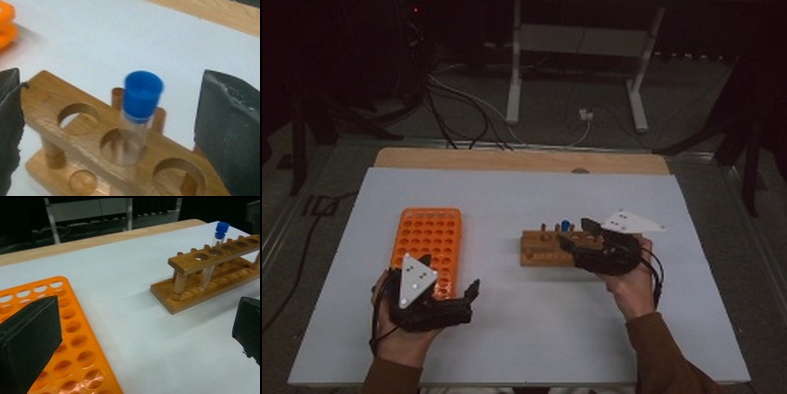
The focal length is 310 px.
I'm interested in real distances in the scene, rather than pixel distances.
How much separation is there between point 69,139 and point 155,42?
0.736ft

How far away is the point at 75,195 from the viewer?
0.700 ft

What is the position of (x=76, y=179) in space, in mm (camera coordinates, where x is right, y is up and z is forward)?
(-38, -57, 222)

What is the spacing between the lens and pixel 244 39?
366 mm

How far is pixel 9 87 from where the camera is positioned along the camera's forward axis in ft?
0.27

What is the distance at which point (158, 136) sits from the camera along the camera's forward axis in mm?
161

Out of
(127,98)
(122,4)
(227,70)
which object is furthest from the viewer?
(122,4)

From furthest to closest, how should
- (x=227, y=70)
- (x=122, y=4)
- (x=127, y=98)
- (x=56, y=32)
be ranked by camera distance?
1. (x=122, y=4)
2. (x=56, y=32)
3. (x=227, y=70)
4. (x=127, y=98)

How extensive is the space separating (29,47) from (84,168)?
0.18 metres

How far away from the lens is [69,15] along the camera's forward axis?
398 millimetres

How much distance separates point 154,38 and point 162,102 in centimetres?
10.0

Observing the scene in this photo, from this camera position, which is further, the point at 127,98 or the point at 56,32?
the point at 56,32

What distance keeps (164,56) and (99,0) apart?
14.4 centimetres

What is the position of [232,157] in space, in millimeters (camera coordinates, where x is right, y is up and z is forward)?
(25, -15, 84)

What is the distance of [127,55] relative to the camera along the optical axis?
1.122 ft

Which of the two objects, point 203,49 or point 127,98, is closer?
point 127,98

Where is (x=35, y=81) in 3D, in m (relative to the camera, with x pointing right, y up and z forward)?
(-0.059, 0.010, 0.187)

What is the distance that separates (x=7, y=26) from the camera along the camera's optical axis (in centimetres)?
32.8

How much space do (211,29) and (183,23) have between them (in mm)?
33

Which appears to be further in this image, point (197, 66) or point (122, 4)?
point (122, 4)

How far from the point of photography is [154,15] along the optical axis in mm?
399

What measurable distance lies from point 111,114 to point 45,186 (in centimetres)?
9.6

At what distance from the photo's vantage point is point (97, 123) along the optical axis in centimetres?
16.8
